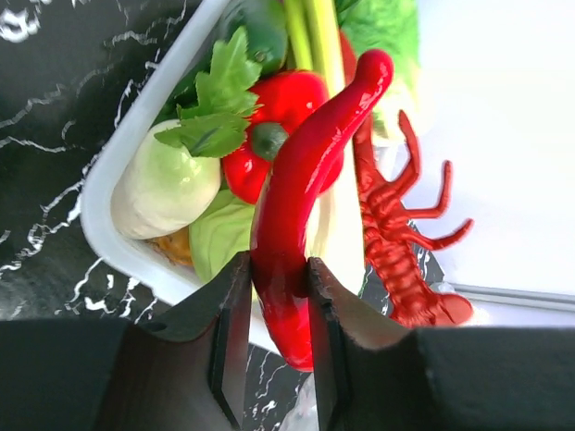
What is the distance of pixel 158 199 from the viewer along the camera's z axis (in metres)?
0.201

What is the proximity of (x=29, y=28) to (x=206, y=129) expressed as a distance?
0.184 meters

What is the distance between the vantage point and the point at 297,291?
13.9 cm

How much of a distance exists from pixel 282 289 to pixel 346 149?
0.161 m

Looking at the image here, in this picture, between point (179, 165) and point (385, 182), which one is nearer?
point (179, 165)

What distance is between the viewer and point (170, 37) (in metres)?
0.331

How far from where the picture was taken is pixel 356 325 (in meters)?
0.079

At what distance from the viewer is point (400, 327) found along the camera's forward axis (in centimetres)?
7.8

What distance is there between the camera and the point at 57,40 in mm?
261

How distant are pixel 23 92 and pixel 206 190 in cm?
15.5

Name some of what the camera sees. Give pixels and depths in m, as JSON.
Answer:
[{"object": "pepper", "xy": [297, 92], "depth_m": 0.184}, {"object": "red chili", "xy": [313, 153], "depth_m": 0.110}]

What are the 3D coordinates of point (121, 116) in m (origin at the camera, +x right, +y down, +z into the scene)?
(-0.136, -0.081, 0.295)

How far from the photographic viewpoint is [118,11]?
0.296 meters

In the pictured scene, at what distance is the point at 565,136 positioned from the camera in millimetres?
444

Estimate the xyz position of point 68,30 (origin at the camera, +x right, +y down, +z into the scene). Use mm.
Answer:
(-163, -138, 266)

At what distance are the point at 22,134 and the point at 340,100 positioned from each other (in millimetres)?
241

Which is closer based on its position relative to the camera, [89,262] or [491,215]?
[89,262]
